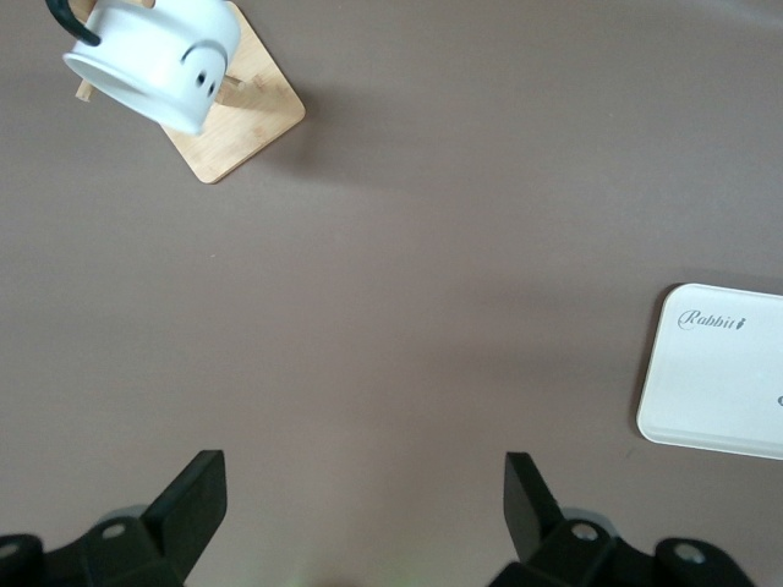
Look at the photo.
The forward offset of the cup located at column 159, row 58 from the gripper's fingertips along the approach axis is 16.0 cm.
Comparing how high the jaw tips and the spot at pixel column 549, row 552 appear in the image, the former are higher.
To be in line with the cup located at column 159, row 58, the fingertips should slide 14.3 cm to the left.
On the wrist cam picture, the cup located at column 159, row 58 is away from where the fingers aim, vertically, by 20.6 cm up.
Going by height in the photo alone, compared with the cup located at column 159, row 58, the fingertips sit lower.
